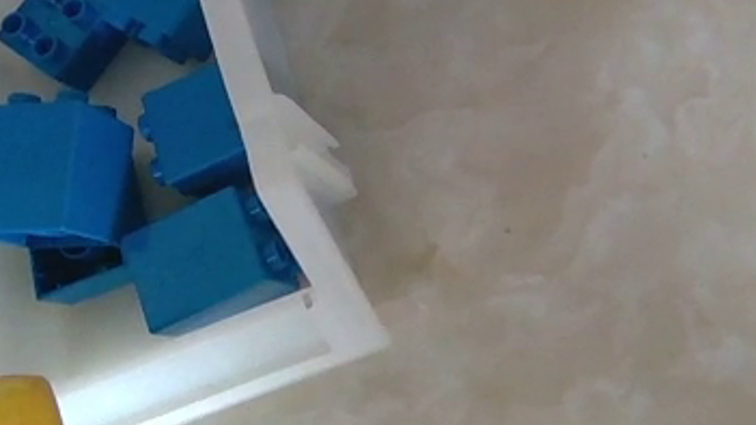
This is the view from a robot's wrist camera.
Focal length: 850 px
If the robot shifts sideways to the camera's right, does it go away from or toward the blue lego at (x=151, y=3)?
away from
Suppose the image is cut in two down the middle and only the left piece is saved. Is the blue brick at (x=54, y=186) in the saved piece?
yes
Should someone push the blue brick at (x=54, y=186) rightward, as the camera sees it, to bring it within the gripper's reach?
yes
